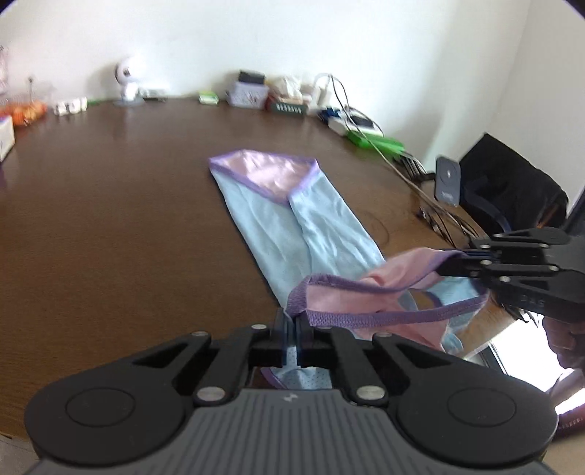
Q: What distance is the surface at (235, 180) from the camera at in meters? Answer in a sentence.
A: The surface at (235, 180) sits about 0.367 m away.
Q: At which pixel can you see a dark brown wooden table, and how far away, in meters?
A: (110, 204), 0.275 m
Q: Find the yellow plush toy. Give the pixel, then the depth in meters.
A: This photo doesn't show any yellow plush toy.
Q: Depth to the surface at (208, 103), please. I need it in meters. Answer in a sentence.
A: It's about 0.621 m away.
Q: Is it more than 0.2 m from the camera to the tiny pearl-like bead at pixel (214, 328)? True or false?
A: I can't spot any tiny pearl-like bead.
